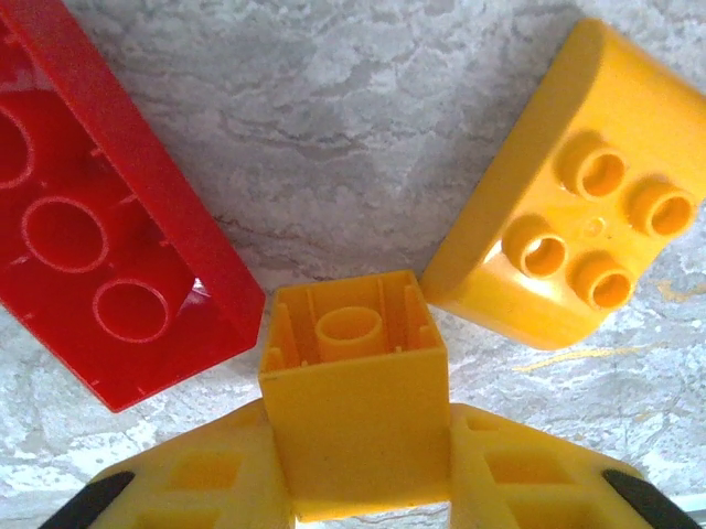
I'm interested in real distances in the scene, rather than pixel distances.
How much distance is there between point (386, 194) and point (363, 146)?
0.037 feet

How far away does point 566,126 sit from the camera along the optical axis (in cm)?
7.1

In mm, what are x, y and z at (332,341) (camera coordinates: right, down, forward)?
(-5, 15, 84)

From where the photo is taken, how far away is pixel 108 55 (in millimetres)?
77

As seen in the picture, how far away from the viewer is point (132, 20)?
75mm

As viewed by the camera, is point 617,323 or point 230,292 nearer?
point 230,292

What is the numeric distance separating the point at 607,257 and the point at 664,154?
0.065ft

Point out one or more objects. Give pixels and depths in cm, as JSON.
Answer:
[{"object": "hollow yellow brick", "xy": [355, 398], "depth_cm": 7.6}]

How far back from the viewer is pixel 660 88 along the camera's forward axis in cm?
7.3

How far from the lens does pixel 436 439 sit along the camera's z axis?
0.07 m

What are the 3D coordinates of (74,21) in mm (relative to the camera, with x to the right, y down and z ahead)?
(-46, -40, 69)

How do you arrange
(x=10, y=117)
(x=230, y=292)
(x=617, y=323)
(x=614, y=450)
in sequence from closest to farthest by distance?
(x=10, y=117) < (x=230, y=292) < (x=617, y=323) < (x=614, y=450)

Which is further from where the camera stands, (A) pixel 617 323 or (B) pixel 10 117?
(A) pixel 617 323

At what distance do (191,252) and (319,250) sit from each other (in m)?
0.03

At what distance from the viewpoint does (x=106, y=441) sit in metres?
0.11

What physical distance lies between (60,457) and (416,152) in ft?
0.40

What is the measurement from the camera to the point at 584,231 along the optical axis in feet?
0.26

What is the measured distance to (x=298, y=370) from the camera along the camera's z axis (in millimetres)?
75
